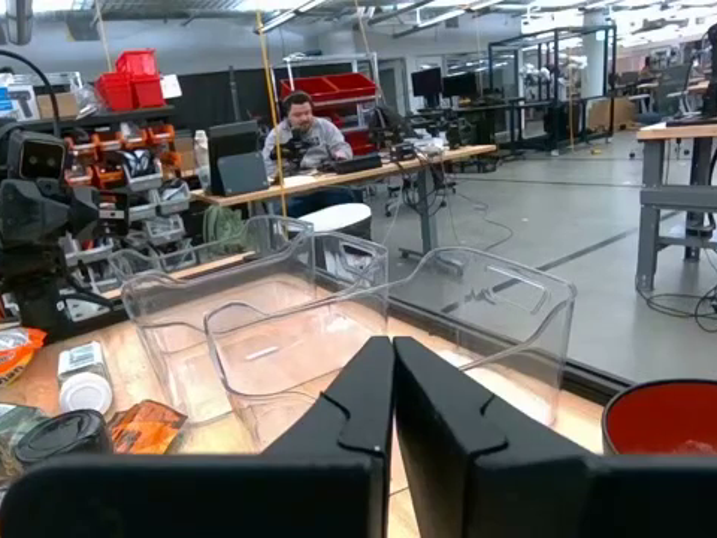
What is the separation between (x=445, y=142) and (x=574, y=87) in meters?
3.067

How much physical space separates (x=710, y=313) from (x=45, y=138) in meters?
2.667

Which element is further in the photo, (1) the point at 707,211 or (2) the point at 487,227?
(2) the point at 487,227

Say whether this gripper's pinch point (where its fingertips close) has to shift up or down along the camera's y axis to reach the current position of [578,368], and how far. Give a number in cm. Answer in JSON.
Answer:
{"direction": "down", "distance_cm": 6.2}

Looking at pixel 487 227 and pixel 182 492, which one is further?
pixel 487 227

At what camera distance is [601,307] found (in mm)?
2473

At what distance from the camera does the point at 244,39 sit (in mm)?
4795

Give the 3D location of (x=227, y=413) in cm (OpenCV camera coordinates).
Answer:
(-11.8, 13.0, 43.0)

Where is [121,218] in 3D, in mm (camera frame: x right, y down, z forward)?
(-304, -64, 606)

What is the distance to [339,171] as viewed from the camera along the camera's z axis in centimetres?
283.3

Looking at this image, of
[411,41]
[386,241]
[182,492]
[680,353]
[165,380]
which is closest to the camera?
[182,492]

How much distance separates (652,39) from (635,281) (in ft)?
11.640

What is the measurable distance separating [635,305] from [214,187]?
7.234 feet

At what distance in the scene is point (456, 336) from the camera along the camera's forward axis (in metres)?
0.513

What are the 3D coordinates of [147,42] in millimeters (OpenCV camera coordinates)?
(-1978, -2114, 4418)

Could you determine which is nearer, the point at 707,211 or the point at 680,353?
the point at 680,353

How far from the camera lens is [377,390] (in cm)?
7.6

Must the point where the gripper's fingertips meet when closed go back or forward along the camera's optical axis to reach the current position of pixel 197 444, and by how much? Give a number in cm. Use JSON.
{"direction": "forward", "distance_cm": 28.1}

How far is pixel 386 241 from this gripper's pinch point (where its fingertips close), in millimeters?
3841

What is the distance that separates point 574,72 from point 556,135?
0.696m

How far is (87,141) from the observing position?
210.3cm

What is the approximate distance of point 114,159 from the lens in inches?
84.38

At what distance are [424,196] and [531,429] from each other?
329.6cm

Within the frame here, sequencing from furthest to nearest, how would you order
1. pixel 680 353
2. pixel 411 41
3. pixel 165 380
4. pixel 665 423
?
pixel 411 41 → pixel 680 353 → pixel 165 380 → pixel 665 423

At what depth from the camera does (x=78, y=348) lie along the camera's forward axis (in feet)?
1.590

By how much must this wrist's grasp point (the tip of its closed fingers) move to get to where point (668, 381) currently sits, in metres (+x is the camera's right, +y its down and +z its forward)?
(0.184, 0.050, 0.192)

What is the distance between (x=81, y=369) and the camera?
458mm
